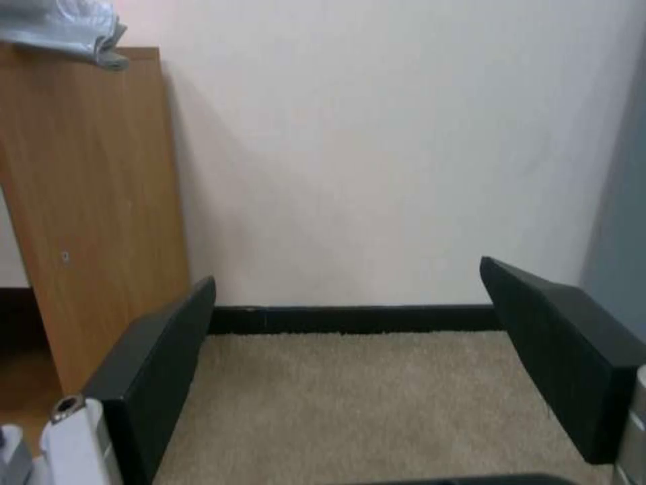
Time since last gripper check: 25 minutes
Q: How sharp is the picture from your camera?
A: Slightly soft and grainy.
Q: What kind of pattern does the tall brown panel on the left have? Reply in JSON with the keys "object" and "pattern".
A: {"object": "tall brown panel", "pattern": "wood grain"}
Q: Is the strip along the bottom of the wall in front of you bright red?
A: No, it's black.
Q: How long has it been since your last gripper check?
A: It has been 25 minutes since my last gripper check.
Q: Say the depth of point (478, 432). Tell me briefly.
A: The depth is 579 mm.
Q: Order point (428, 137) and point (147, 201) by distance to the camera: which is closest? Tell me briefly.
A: Point (147, 201), by the look of it.
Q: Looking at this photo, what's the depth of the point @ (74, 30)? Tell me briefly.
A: Close to 295 mm.
